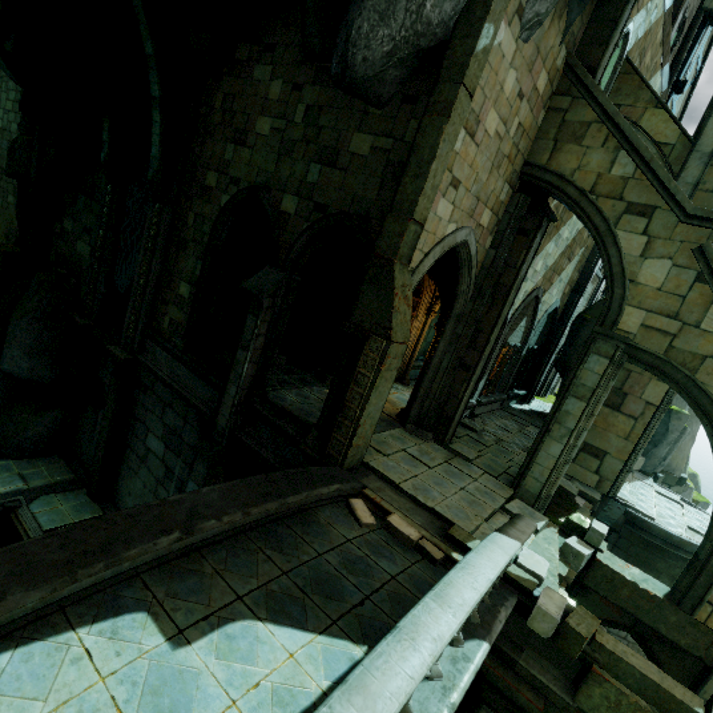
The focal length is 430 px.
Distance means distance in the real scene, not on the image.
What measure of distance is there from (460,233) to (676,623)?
980 cm

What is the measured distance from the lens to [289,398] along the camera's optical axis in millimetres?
12066

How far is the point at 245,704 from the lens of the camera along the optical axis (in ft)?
12.7

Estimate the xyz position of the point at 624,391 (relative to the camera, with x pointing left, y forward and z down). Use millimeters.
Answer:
(-8381, 13367, 1133)

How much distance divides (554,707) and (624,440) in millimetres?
8831

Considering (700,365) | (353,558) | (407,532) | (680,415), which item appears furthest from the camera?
(680,415)

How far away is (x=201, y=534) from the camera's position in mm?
5375

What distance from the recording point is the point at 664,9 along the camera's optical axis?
48.1 feet

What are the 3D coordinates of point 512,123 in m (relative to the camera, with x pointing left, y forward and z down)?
(-3.51, 9.84, -5.22)

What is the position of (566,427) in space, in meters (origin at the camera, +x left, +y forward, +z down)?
(-5.11, 10.38, 1.76)

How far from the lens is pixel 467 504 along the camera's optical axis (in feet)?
31.1

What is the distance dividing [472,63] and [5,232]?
22.9 m

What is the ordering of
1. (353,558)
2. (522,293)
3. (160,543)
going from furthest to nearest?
1. (522,293)
2. (353,558)
3. (160,543)

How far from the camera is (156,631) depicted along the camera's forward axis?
167 inches

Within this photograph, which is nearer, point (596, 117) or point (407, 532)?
point (407, 532)

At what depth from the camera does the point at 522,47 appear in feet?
29.0

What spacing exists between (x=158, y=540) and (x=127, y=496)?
11.4 m

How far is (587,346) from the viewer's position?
10300 mm

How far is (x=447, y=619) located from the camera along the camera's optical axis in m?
3.61

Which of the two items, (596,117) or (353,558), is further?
(596,117)

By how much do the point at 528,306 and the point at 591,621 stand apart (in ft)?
41.5

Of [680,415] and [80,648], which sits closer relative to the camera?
[80,648]

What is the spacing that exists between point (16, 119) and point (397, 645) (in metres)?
26.4
